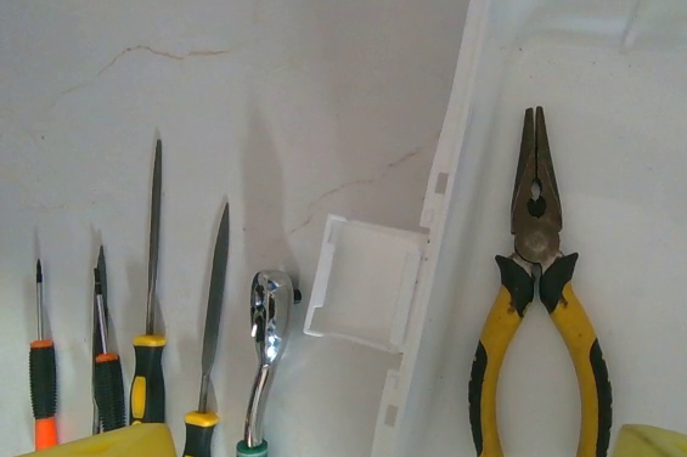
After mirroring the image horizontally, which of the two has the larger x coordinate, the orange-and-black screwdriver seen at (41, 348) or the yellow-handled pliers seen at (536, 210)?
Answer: The orange-and-black screwdriver
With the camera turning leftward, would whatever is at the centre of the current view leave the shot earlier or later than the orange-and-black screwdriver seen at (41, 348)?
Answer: Earlier
